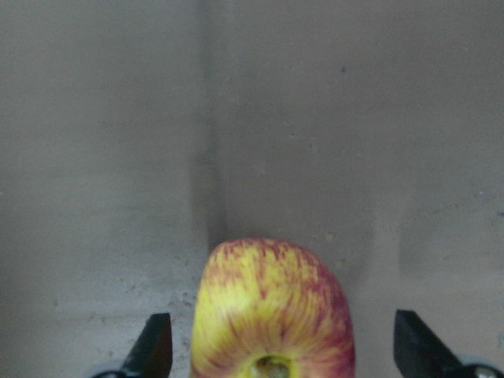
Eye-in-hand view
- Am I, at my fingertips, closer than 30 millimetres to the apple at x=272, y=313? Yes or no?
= No.
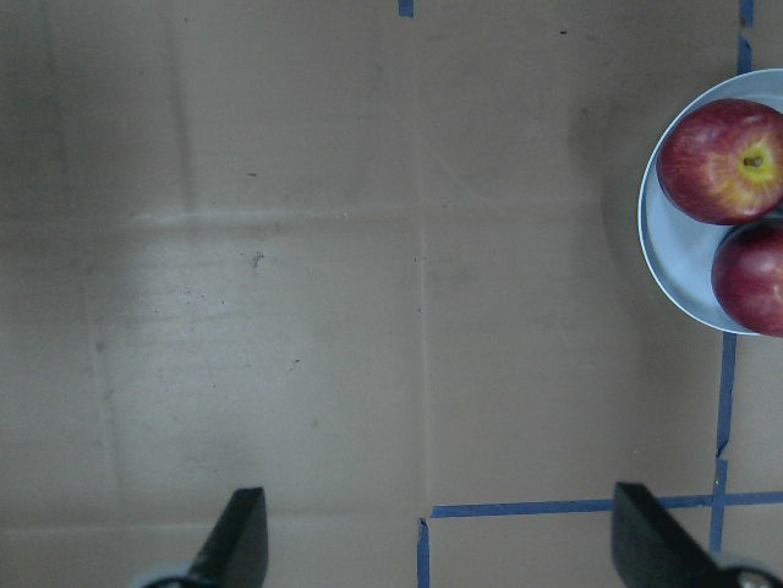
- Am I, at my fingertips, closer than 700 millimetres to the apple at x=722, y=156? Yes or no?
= Yes.
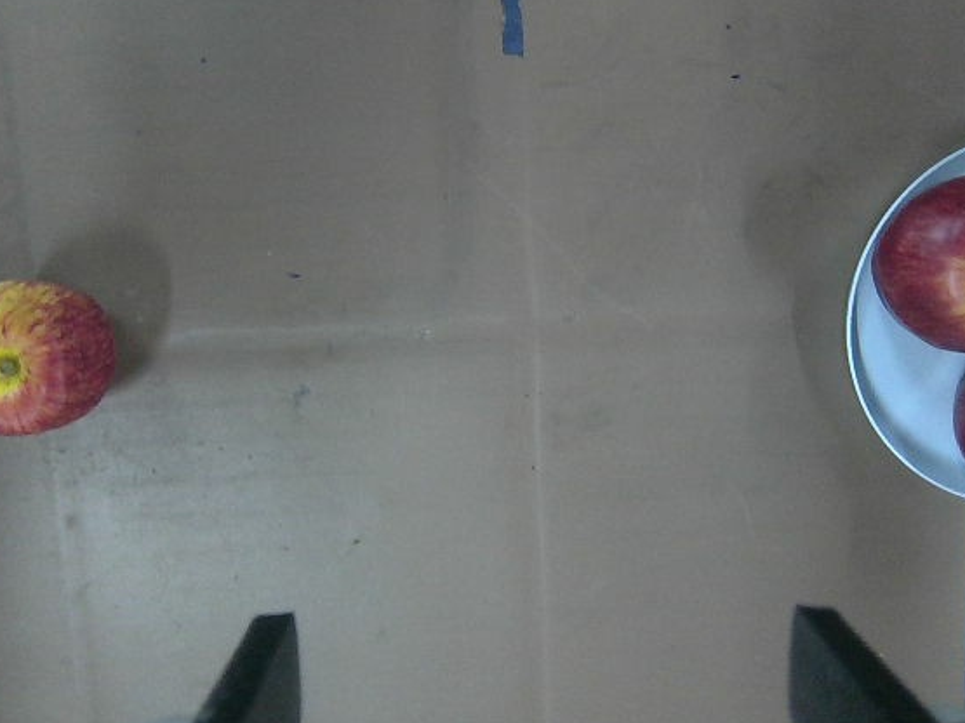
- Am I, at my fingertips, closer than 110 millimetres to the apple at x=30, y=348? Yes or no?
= No.
